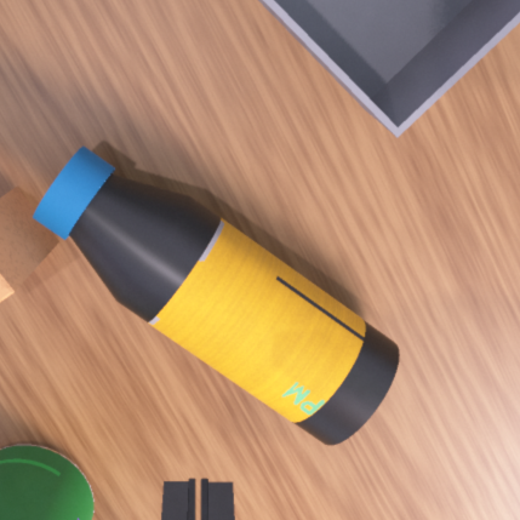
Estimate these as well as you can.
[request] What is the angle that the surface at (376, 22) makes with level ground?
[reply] about 0 deg
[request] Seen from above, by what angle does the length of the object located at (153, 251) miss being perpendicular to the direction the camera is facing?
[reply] about 37 deg
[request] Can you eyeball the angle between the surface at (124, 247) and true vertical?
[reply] about 70 deg
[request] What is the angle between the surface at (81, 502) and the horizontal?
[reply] about 90 deg
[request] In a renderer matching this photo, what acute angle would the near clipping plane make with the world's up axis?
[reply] about 73 deg
